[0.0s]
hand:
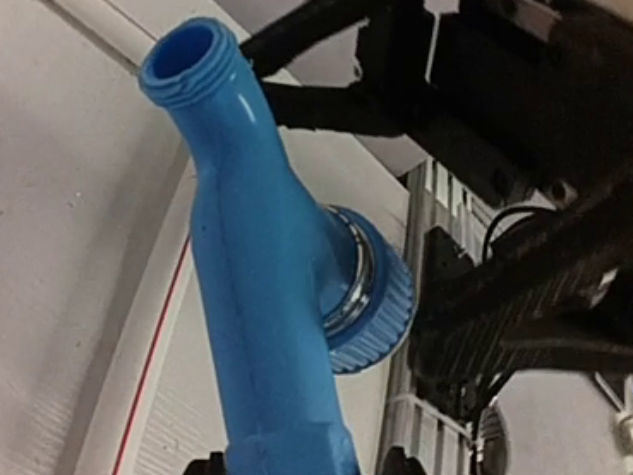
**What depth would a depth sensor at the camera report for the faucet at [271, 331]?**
The camera sees the faucet at [271, 331] at a depth of 8.9 cm.

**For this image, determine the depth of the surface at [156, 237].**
The photo places the surface at [156, 237] at a depth of 34.7 cm.

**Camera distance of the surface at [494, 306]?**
The estimated depth of the surface at [494, 306] from the camera is 9.8 cm.

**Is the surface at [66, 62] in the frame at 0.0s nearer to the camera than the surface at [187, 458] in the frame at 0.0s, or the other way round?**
Measured from the camera, the closer of the surface at [187, 458] in the frame at 0.0s and the surface at [66, 62] in the frame at 0.0s is the surface at [187, 458] in the frame at 0.0s.

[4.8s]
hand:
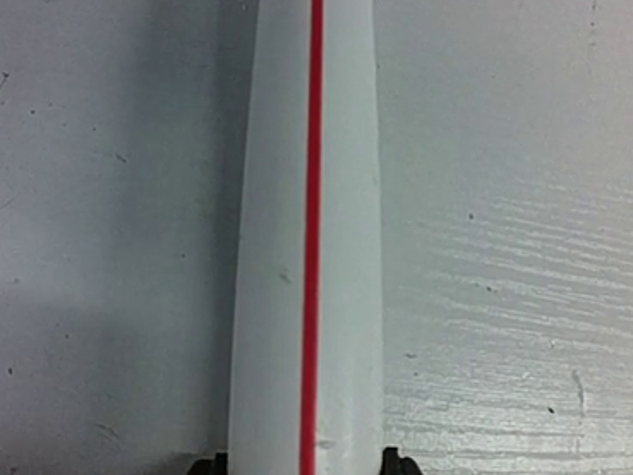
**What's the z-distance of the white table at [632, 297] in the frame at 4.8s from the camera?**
The white table at [632, 297] in the frame at 4.8s sits 12.1 cm from the camera.

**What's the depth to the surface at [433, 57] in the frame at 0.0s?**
The range from the camera to the surface at [433, 57] in the frame at 0.0s is 19.1 cm.

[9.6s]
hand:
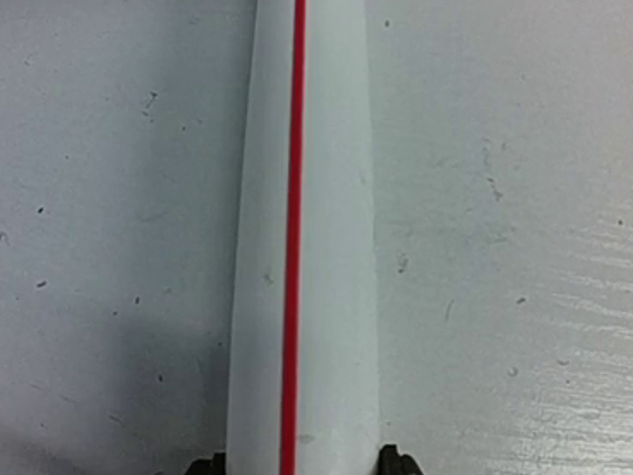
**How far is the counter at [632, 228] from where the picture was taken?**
Seen from the camera, the counter at [632, 228] lies at a depth of 11.5 cm.

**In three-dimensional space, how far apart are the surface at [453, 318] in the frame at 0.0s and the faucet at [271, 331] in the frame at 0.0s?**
distance from the surface at [453, 318] in the frame at 0.0s to the faucet at [271, 331] in the frame at 0.0s is roughly 3.2 cm

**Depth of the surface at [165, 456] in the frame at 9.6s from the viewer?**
The estimated depth of the surface at [165, 456] in the frame at 9.6s from the camera is 11.2 cm.

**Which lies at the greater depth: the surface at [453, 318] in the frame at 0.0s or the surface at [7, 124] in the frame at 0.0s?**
Between the surface at [453, 318] in the frame at 0.0s and the surface at [7, 124] in the frame at 0.0s, the object deeper in the scene is the surface at [7, 124] in the frame at 0.0s.

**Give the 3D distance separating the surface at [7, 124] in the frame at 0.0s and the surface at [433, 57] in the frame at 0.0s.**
The surface at [7, 124] in the frame at 0.0s and the surface at [433, 57] in the frame at 0.0s sit about 24.2 cm from each other.

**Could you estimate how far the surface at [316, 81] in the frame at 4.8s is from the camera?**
From where the picture was taken, the surface at [316, 81] in the frame at 4.8s is about 12.3 cm away.

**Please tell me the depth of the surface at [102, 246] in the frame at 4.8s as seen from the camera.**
From the lens, the surface at [102, 246] in the frame at 4.8s is about 11.9 cm away.

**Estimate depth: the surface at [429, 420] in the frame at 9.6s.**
Seen from the camera, the surface at [429, 420] in the frame at 9.6s lies at a depth of 10.7 cm.

